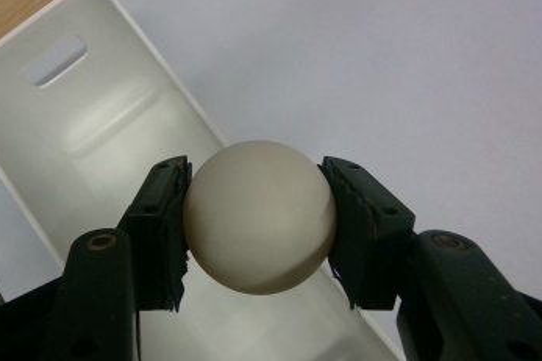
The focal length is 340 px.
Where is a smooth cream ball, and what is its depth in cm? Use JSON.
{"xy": [258, 200], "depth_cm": 8.6}
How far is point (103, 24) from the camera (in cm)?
19.4
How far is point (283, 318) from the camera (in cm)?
22.7
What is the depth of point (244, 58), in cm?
26.0
